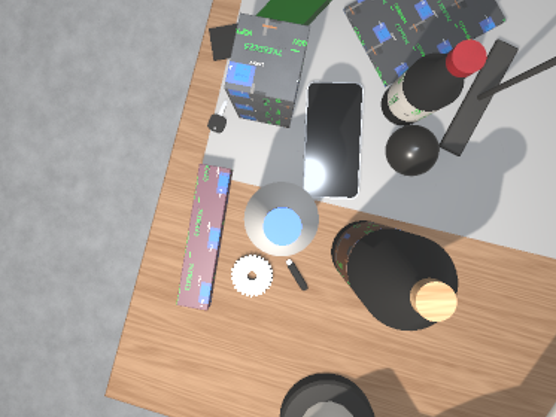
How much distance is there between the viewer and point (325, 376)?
0.674 m

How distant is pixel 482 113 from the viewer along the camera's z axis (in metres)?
0.669

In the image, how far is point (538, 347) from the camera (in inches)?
27.17

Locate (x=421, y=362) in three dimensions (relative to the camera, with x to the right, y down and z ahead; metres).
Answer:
(0.194, 0.212, 0.690)

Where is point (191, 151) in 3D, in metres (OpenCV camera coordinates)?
(-0.123, -0.081, 0.681)

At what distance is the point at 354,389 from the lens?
0.659m

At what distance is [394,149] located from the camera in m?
0.628

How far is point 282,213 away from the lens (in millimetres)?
382

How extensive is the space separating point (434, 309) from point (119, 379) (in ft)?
1.629

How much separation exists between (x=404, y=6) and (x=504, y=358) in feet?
1.622

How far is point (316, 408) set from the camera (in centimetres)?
64.2

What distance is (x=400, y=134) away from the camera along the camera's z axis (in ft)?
2.060

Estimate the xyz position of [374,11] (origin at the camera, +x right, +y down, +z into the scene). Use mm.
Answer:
(129, -267, 667)

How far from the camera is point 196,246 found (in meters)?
0.648
